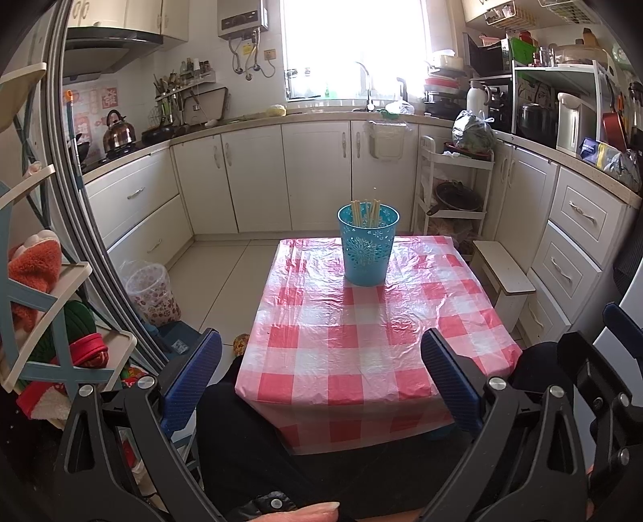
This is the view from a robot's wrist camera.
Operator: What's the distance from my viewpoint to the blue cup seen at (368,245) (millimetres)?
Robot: 489 millimetres.
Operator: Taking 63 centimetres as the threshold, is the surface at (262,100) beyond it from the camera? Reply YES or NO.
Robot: YES.
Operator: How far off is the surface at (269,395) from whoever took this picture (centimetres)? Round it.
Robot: 34 centimetres.
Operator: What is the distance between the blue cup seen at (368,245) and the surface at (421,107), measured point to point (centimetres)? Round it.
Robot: 157 centimetres.
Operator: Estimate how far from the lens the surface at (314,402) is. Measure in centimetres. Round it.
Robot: 33 centimetres.
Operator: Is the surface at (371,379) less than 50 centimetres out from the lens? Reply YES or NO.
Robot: YES.
